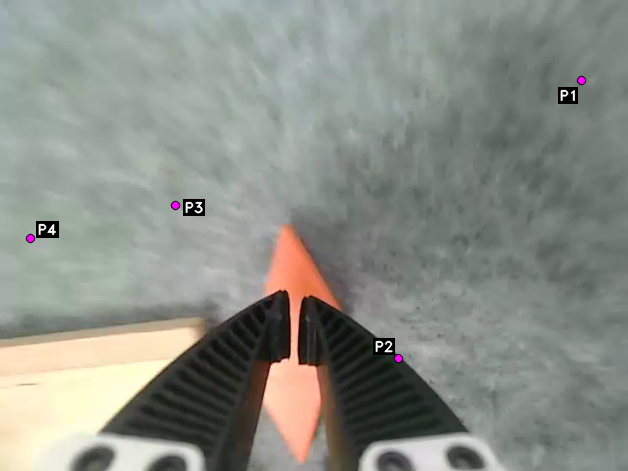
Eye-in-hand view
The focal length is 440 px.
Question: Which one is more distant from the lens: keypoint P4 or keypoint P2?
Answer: keypoint P4

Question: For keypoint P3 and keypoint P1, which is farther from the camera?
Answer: keypoint P3

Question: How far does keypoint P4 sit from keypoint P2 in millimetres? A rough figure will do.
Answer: 140 mm

